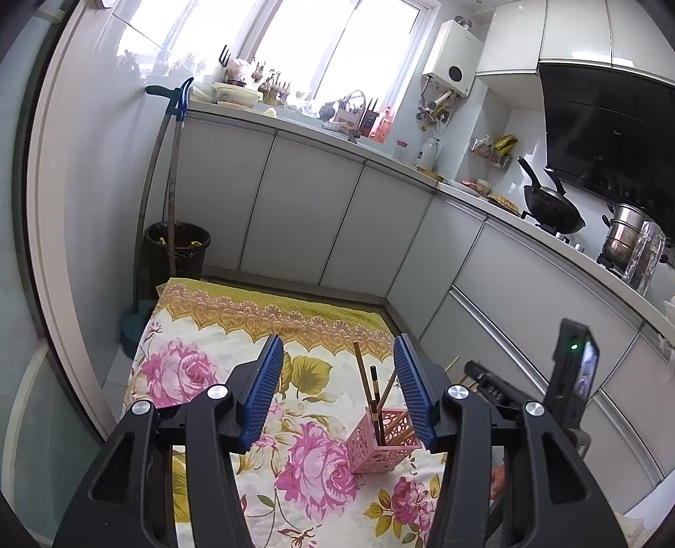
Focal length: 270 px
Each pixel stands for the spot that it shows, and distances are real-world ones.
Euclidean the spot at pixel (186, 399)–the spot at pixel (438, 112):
197.2 centimeters
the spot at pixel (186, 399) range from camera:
35.3 centimeters
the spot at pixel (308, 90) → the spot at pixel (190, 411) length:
180.3 centimeters
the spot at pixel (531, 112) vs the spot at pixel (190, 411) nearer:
The spot at pixel (190, 411)
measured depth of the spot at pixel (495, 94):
126.3 centimeters
